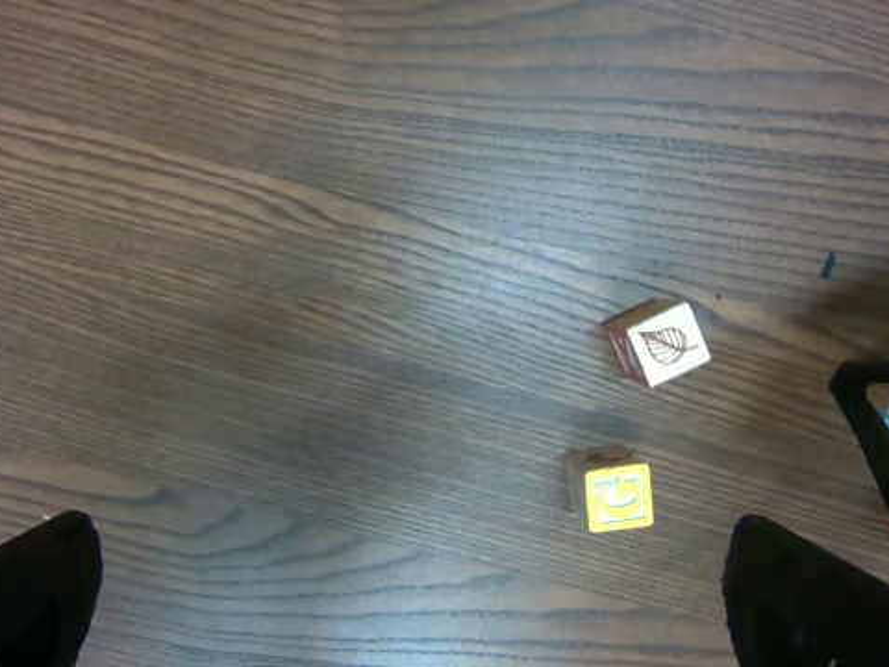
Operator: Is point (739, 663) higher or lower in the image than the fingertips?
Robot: Lower.
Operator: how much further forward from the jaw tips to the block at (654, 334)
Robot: About 16.9cm.
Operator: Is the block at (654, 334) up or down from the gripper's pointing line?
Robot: Down.
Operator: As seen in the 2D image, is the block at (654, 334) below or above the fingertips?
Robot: Above.
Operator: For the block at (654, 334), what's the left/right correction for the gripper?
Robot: 11.1cm to the right.
